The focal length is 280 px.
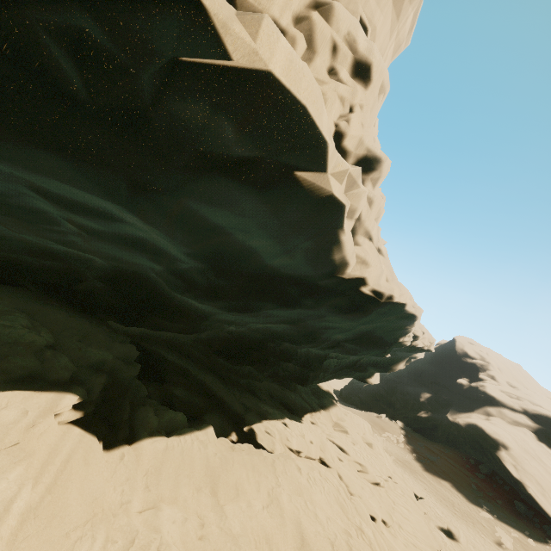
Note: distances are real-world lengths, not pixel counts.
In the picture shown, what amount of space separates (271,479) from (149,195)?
8411 mm

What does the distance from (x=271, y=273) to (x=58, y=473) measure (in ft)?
18.8

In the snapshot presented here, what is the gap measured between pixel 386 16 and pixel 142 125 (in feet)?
73.3

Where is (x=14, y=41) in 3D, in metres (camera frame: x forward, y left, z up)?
(2.20, 2.09, 1.87)

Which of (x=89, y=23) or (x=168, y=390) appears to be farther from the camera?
(x=168, y=390)

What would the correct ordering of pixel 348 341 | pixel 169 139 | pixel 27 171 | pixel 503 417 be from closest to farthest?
pixel 169 139 → pixel 27 171 → pixel 348 341 → pixel 503 417

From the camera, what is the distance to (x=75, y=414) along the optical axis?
5.80m

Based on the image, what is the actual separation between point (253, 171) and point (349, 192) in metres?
2.48

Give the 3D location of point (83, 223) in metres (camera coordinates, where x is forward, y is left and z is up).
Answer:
(5.16, 3.60, 0.98)

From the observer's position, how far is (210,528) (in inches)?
236

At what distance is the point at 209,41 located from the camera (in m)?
2.16

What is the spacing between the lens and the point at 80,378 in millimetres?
6562

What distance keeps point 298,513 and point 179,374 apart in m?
9.31

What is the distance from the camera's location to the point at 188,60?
214 centimetres

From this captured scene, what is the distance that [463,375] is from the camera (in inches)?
1975

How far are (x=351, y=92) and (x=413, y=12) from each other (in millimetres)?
19785

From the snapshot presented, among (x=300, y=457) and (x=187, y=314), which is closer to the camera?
(x=187, y=314)

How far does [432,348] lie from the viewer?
1838cm

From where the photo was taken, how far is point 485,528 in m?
26.3

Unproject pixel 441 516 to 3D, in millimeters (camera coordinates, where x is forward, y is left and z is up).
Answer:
(25281, -15208, -22161)

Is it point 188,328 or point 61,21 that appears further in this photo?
point 188,328

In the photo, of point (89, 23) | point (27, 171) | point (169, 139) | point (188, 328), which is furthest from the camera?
point (188, 328)

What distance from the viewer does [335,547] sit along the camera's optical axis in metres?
6.29
